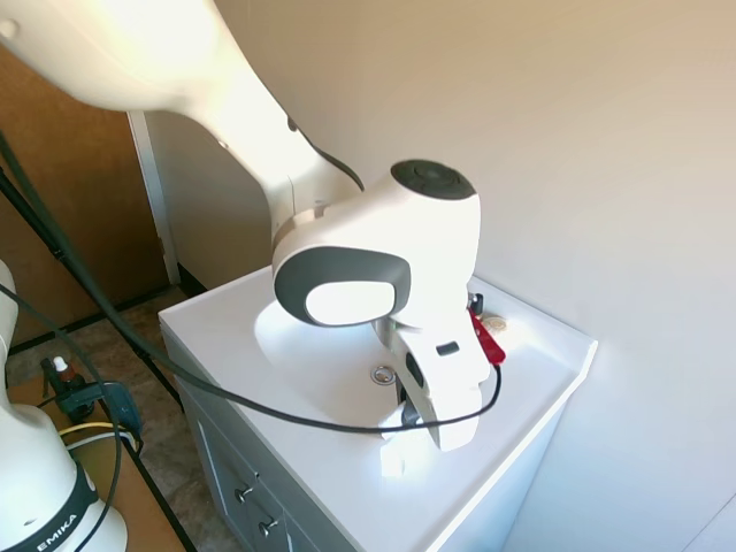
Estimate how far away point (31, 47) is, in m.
0.215
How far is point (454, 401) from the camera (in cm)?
40.0
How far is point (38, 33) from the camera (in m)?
0.208
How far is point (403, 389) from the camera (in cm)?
52.8
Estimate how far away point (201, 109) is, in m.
0.338
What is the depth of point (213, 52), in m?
0.267
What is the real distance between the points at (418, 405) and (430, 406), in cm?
6.0
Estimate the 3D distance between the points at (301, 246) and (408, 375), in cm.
20.6
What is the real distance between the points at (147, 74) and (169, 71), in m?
0.012
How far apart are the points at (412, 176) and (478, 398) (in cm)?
21.1
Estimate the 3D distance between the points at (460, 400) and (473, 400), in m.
0.013
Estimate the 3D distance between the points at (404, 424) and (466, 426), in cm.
15.3
